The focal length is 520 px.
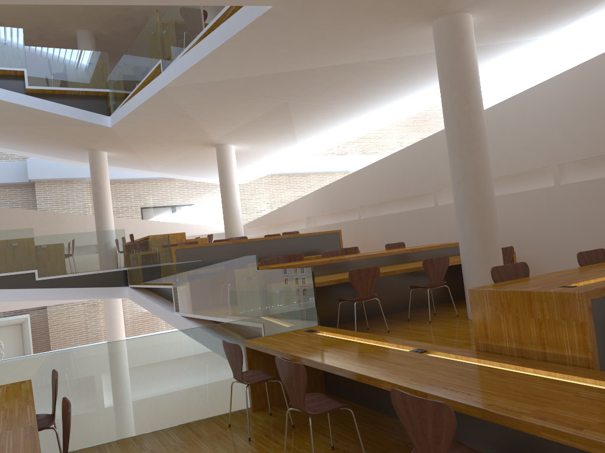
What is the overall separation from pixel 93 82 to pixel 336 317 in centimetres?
728

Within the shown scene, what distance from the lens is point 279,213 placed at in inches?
538

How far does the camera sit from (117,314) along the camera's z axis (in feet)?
41.5

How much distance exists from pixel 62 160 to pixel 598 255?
13604mm

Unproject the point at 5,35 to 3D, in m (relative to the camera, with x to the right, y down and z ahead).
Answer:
(-5.49, -3.54, 9.68)

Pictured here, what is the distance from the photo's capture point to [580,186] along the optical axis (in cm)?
640

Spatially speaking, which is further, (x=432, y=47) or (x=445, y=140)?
(x=445, y=140)

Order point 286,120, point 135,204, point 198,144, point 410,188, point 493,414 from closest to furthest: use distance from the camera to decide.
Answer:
point 493,414, point 410,188, point 286,120, point 198,144, point 135,204

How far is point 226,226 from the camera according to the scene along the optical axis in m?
11.8

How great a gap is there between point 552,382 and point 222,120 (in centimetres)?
822

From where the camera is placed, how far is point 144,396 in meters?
4.23

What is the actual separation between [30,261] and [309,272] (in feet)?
22.3

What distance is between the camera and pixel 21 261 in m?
9.48

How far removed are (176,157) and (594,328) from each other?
1180 cm

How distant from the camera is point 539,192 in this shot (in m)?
6.91

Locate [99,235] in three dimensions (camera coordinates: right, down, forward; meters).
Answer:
(-3.93, 0.18, 10.15)

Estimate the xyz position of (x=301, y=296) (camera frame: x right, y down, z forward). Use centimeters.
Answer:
(-1, 68, 511)

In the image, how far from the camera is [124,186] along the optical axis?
15019mm

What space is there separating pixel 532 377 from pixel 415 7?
160 inches

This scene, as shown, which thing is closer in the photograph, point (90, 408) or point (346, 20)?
point (90, 408)

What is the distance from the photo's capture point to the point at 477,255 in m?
5.49

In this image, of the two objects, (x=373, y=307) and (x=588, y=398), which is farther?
(x=373, y=307)

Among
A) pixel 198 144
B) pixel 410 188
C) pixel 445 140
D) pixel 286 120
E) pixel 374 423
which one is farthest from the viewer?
pixel 198 144
